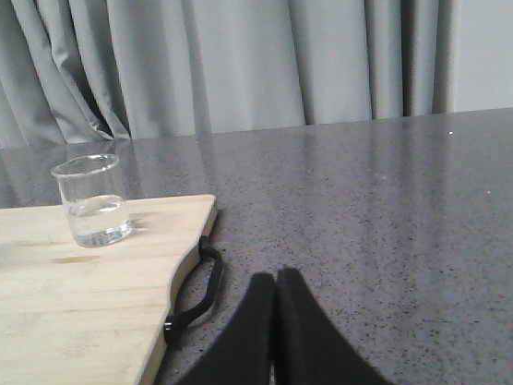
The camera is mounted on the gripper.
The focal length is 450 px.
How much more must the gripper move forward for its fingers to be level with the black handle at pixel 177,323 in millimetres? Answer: 118
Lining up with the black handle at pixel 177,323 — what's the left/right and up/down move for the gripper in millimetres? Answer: left 58 and down 98
